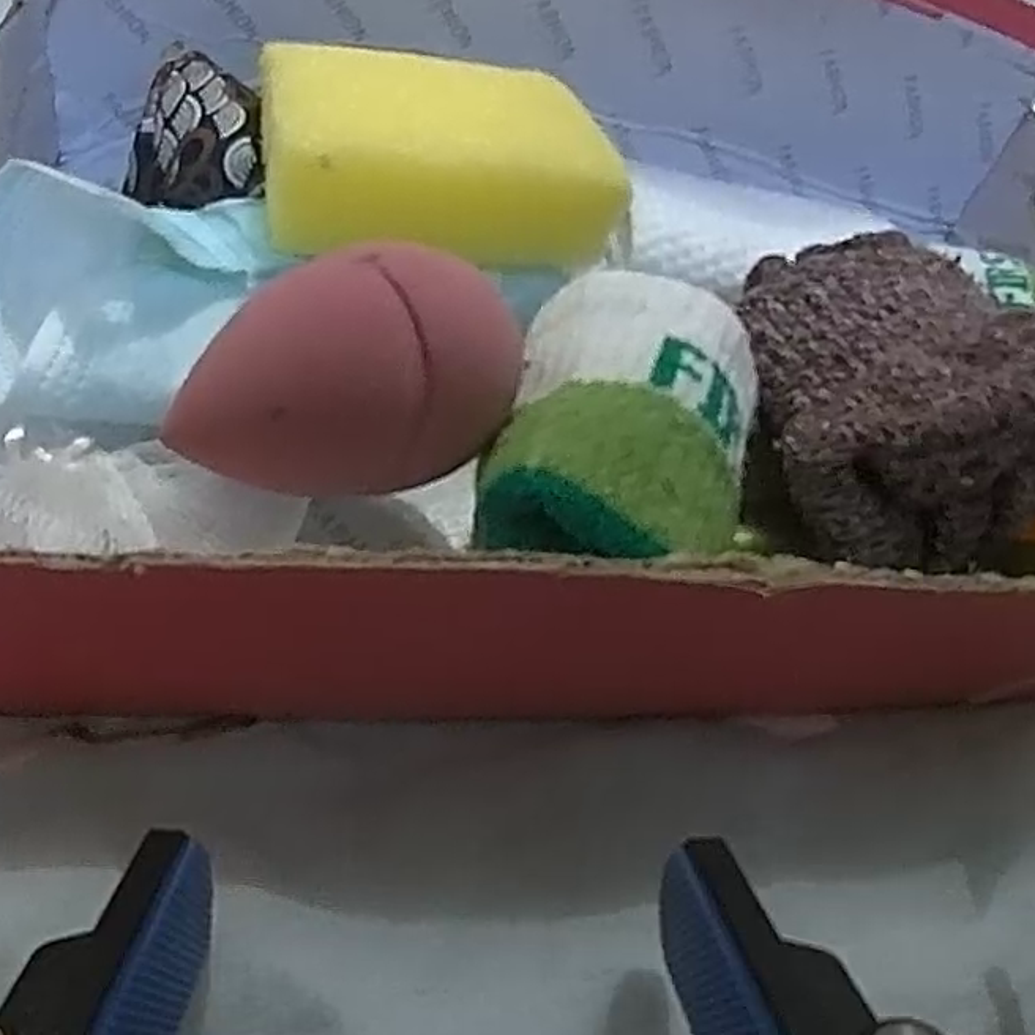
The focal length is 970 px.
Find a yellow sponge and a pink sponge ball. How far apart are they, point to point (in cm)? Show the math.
Yellow sponge: pixel (482, 163), depth: about 16.0 cm
Pink sponge ball: pixel (368, 369), depth: about 13.1 cm
Difference across the image: about 4.9 cm
Depth difference = 16.0 - 13.1 = 2.9 cm
Total distance = sqrt(difference across the image^2 + depth difference^2) = sqrt(4.9^2 + 2.9^2) = 5.7 cm
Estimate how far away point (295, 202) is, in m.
0.155
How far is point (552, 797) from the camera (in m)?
0.150
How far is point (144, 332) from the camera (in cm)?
14.7
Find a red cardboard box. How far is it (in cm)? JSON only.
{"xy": [736, 35], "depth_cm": 21.0}
